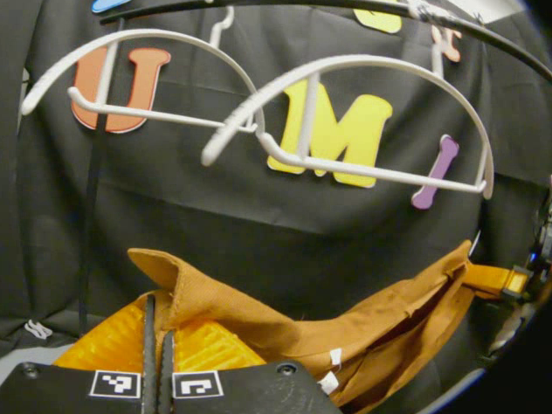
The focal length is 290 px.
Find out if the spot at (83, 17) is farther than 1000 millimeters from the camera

no

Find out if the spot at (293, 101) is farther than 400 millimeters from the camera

yes

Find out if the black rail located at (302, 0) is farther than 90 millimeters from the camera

yes

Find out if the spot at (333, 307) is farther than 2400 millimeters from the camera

no

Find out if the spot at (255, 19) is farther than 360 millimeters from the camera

yes

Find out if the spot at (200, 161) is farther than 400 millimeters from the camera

yes

